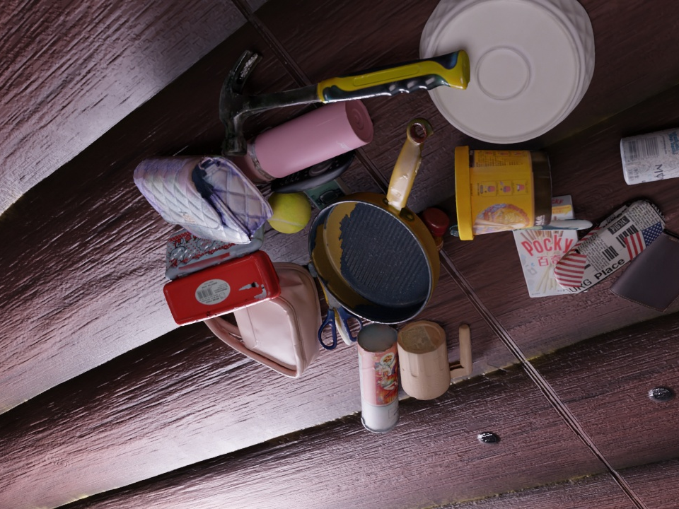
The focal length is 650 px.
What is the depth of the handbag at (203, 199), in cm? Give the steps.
Opposite edges: (150, 158), (249, 243)
Real size ~ 17.9 cm
Size in the image = sqrt((249 - 150)**2 + (243 - 158)**2) = 130 px
Depth = focal length * real size / size in the image = 650 * 17.9 / 130 = 89.5 cm
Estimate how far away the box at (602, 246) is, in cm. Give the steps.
Opposite edges: (560, 286), (656, 206)
Real size ~ 16.7 cm
Size in the image = sqrt((656 - 560)**2 + (286 - 206)**2) = 125 px
Depth = focal length * real size / size in the image = 650 * 16.7 / 125 = 86.8 cm
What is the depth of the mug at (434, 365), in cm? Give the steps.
Opposite edges: (428, 320), (428, 400)
Real size ~ 13.1 cm
Size in the image = 400 - 320 = 80 px
Depth = focal length * real size / size in the image = 650 * 13.1 / 80 = 106.4 cm
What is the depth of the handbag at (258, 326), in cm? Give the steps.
Opposite edges: (223, 342), (308, 271)
Real size ~ 18.6 cm
Size in the image = sqrt((308 - 223)**2 + (342 - 271)**2) = 111 px
Depth = focal length * real size / size in the image = 650 * 18.6 / 111 = 108.9 cm
